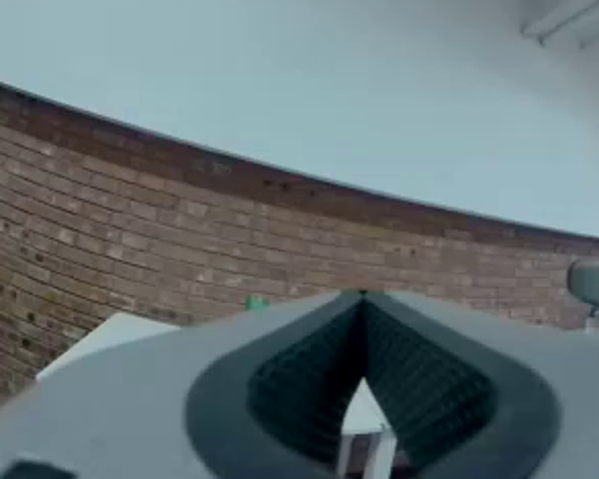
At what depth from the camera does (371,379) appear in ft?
0.38

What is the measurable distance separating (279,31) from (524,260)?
71.23 inches

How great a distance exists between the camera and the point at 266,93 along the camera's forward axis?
109.7 centimetres

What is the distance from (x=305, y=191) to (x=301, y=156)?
0.617ft

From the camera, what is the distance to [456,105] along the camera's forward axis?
1282mm

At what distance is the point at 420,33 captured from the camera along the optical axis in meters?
1.23

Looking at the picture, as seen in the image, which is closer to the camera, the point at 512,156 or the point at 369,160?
the point at 369,160

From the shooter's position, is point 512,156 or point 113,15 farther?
point 512,156

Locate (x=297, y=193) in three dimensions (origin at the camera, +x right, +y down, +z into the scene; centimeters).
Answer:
(-1.1, -18.7, 128.5)

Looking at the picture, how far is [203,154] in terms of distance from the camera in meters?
1.20

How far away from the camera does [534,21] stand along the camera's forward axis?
51.37 inches

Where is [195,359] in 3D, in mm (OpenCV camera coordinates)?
(-25, 29, 77)

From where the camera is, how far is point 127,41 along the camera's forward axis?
3.203 ft

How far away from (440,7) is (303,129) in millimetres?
1132

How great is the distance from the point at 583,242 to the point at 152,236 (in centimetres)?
259.5

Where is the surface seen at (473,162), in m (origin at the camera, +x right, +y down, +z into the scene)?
(0.837, -0.336, 1.311)

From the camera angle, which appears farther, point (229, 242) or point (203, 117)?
point (229, 242)

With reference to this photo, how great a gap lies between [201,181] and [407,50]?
111.9cm

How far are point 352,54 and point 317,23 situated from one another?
0.691 ft

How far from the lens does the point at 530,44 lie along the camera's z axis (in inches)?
55.58

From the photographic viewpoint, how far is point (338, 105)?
115.8cm
